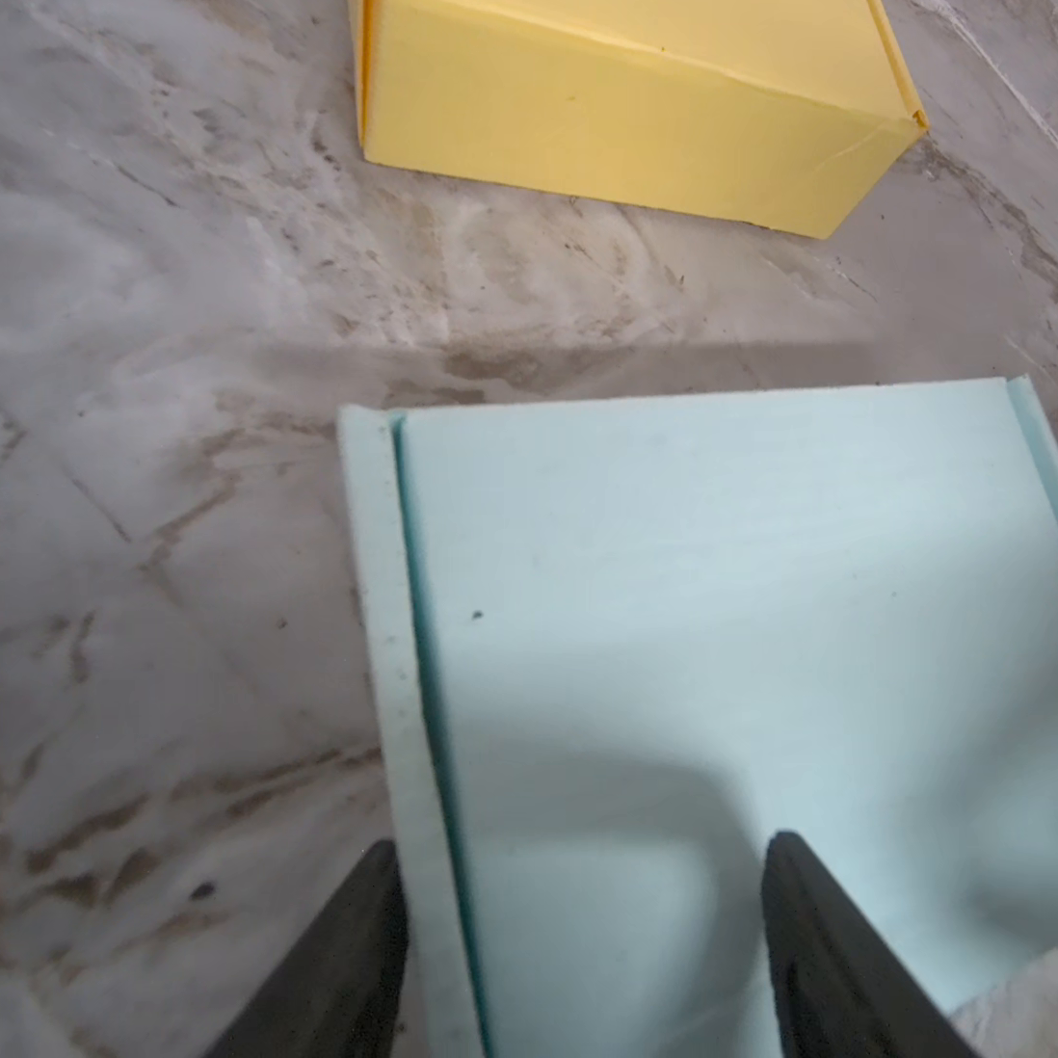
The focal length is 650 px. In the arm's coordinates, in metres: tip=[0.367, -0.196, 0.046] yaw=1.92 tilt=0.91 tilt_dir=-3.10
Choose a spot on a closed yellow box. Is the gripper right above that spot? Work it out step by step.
Closed yellow box: at (623, 71)
Spot straight below the gripper: (579, 886)
Gap right in the image: about 0.008 m
Gap up in the image: about 0.154 m
Image right, in the arm's axes = (cos(yaw), sin(yaw)) = (cos(1.92), sin(1.92)) = (-0.342, 0.940)
Image up, in the arm's axes = (-sin(yaw), cos(yaw)) = (-0.940, -0.342)
Move = gap right * image right + gap up * image up = 0.008 * (-0.342, 0.940) + 0.154 * (-0.940, -0.342) = (-0.147, -0.045) m
Goal = tip + move = (0.367, -0.196) + (-0.147, -0.045) = (0.220, -0.241) m
Distance to move = sqrt((-0.147)^2 + (-0.045)^2) = 0.154 m
Lined up (within 0.02 m)? 0.154 >= 0.02, so no
